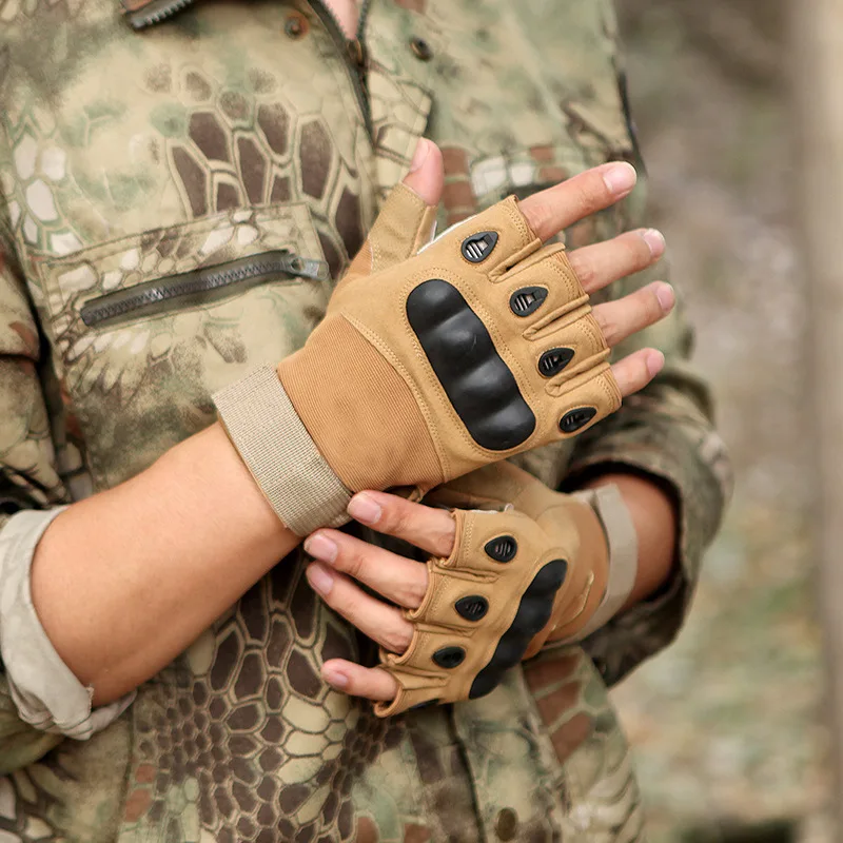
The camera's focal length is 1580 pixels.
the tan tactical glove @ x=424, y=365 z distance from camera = 648 mm
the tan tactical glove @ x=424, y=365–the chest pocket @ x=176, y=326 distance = 110 mm
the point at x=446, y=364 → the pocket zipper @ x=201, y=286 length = 114 mm
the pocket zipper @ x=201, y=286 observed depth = 677 mm
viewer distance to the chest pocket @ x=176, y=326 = 674 mm
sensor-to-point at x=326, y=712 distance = 686 mm
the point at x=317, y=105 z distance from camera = 705 mm
